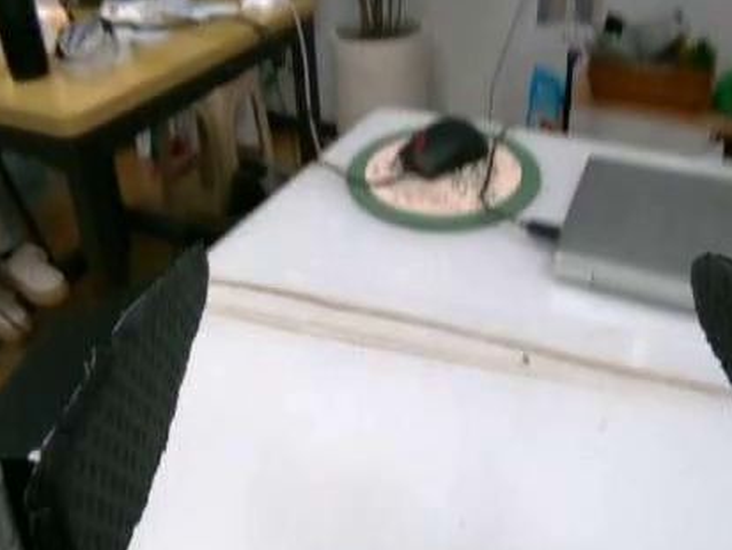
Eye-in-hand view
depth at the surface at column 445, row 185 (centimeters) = 61.2
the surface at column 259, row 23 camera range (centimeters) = 133.0
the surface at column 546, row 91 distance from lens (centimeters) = 205.1
